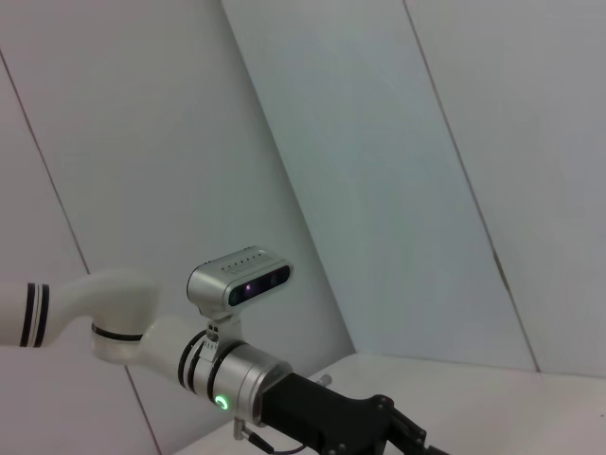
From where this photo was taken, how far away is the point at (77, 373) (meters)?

about 0.881 meters

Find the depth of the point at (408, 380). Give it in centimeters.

about 81.7 centimeters

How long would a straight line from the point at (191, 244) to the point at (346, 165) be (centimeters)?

about 30.0 centimeters

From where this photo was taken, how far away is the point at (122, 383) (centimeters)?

about 90.8 centimeters

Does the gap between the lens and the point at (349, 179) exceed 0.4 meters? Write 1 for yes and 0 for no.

1

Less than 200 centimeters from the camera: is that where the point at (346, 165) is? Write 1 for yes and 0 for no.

1

